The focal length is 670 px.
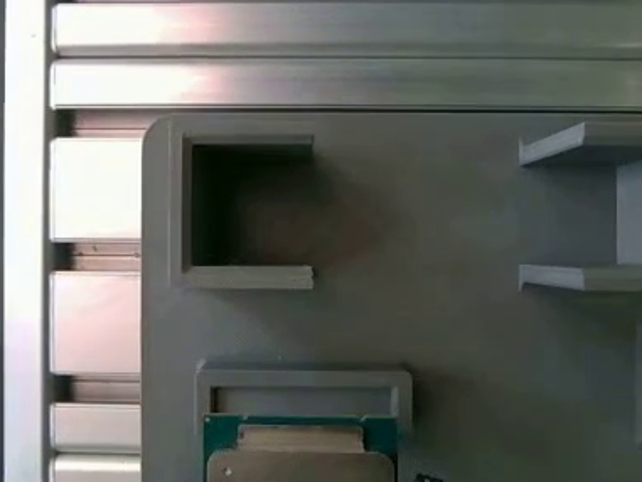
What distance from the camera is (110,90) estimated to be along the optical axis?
0.195 meters

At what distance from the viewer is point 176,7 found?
0.197 meters

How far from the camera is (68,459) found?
196 mm

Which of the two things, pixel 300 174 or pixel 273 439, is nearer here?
pixel 273 439

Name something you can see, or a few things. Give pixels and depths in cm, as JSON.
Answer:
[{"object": "small raised bracket", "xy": [305, 386], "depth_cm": 18.0}, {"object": "grey fixture plate", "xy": [481, 374], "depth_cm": 19.5}]

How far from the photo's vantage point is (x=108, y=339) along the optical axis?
0.195 metres

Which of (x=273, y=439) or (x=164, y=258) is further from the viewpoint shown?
(x=164, y=258)

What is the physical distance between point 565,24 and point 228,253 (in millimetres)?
120

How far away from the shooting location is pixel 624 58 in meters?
0.204

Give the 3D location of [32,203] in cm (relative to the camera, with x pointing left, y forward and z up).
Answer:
(8.6, 19.4, 1.1)

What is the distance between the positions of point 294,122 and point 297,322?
58mm

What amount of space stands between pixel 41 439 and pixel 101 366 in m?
0.029

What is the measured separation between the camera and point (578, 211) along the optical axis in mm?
196

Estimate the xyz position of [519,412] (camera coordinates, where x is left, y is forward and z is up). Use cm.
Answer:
(-5.6, 19.6, -4.9)

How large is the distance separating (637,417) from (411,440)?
0.212ft

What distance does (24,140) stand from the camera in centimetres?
19.3

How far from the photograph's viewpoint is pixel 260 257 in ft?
0.629
